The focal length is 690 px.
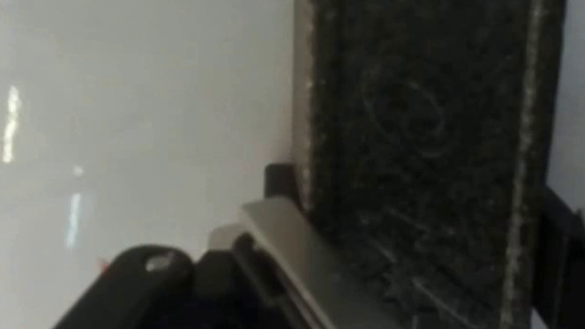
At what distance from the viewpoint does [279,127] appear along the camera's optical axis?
16.3 centimetres

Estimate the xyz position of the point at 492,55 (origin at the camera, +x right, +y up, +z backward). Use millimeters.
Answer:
(38, 21, -129)

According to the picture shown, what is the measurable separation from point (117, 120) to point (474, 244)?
0.083 metres

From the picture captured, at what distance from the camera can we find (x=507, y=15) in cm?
12.7

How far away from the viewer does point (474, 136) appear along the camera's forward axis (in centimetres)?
13.3

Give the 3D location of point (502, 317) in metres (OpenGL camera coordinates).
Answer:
(0.043, -0.031, -0.143)

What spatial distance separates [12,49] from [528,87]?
0.360 feet

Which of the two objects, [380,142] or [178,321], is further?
[380,142]

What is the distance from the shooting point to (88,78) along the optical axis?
0.505 feet

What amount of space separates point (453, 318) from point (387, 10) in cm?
6.4

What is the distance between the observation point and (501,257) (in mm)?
140

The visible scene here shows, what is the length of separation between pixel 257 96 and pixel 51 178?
51 mm

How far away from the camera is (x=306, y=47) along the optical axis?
0.418 feet

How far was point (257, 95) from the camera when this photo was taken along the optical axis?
0.161m

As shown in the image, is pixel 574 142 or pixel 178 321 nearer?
pixel 178 321

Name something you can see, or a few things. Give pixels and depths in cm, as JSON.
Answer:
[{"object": "whiteboard", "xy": [1, 42], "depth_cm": 15.0}, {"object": "dark grey eraser", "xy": [431, 117], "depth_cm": 13.1}]

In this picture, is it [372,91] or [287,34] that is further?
[287,34]

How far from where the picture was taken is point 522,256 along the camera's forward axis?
0.458 ft
